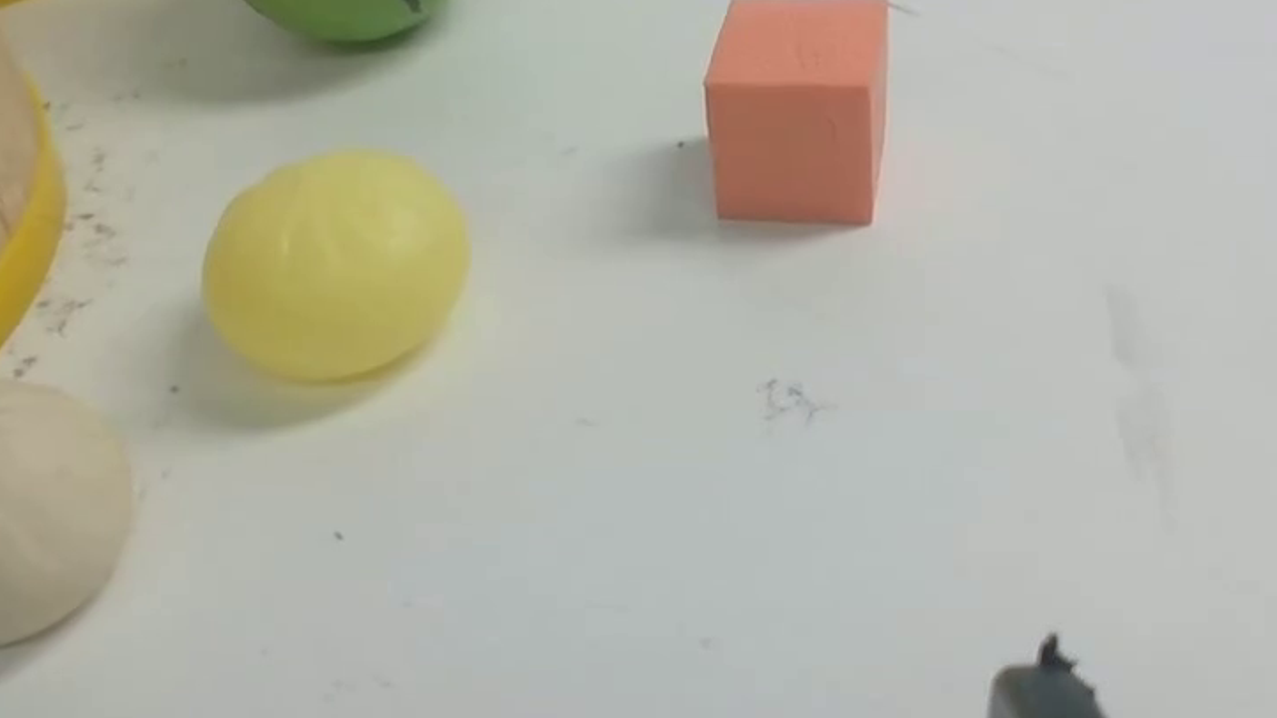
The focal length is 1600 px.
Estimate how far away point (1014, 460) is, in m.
0.283
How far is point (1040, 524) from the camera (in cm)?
27.2
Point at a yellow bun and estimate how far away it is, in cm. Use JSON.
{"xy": [340, 241], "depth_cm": 30.5}
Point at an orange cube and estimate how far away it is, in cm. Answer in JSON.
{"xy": [796, 73], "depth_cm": 31.7}
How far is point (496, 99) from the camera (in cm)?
39.4
